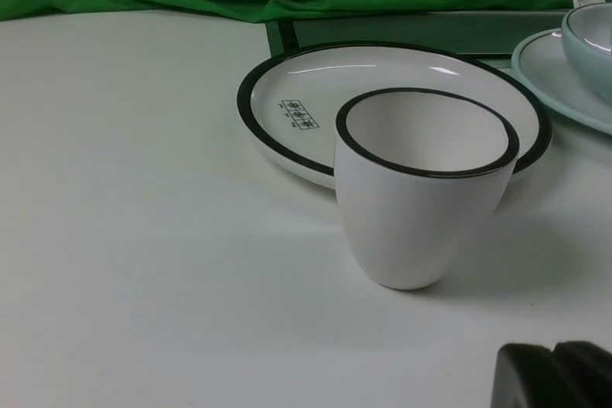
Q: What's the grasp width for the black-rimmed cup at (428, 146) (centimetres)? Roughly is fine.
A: 7
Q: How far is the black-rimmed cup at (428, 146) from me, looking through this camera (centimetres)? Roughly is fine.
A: 33
